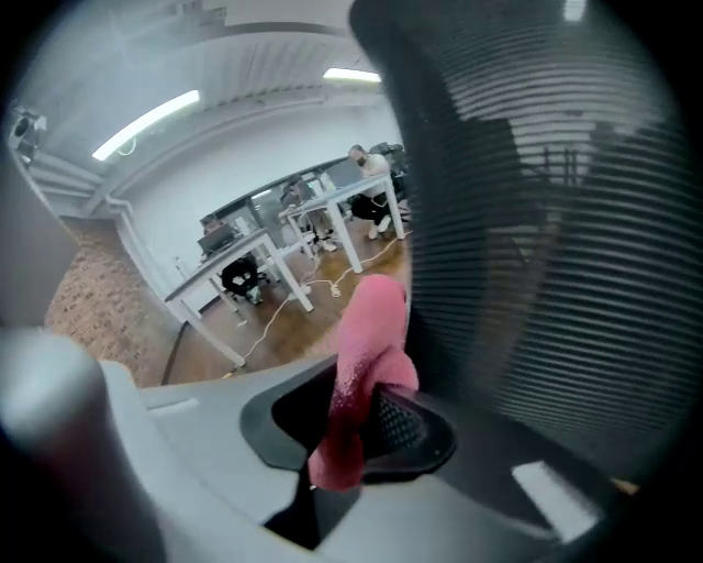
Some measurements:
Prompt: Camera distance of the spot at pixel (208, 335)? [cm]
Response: 96cm.

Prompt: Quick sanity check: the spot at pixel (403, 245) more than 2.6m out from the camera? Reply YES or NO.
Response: NO.

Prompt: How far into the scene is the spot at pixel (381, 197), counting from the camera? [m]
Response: 1.71m.

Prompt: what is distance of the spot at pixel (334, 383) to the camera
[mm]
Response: 86mm.

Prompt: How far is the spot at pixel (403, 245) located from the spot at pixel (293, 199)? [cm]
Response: 159cm.

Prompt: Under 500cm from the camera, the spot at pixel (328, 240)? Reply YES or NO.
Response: YES.

